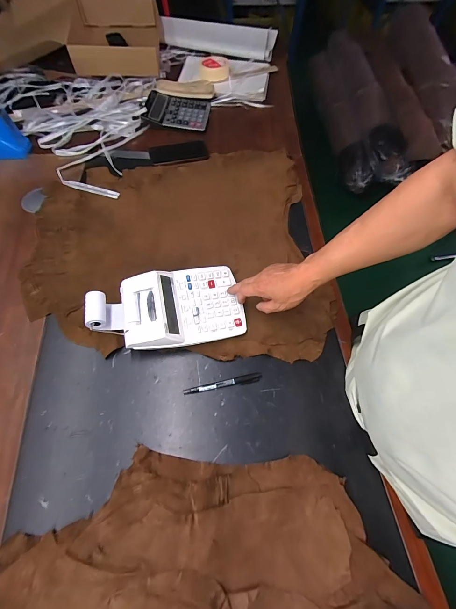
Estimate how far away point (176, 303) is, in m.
0.52
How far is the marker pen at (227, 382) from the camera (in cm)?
51.4
